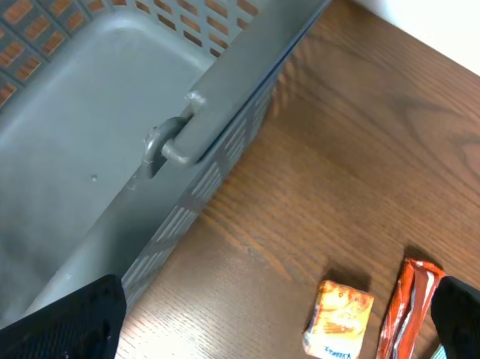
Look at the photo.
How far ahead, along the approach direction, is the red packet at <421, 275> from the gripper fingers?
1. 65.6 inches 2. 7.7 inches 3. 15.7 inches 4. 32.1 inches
2
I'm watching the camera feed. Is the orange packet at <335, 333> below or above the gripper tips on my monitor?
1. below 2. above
1
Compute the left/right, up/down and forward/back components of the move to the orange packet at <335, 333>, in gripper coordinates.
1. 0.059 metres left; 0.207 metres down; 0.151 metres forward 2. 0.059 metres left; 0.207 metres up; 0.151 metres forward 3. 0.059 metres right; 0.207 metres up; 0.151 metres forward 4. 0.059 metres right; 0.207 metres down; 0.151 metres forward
4
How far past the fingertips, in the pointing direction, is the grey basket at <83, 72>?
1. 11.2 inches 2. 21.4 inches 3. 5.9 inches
1
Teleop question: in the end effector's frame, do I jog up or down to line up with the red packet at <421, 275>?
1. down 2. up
1
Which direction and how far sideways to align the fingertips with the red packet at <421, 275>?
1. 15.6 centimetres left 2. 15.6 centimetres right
2
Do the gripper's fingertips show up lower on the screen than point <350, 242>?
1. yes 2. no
1
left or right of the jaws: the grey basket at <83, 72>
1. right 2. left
2
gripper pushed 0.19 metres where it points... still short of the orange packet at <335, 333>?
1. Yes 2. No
2
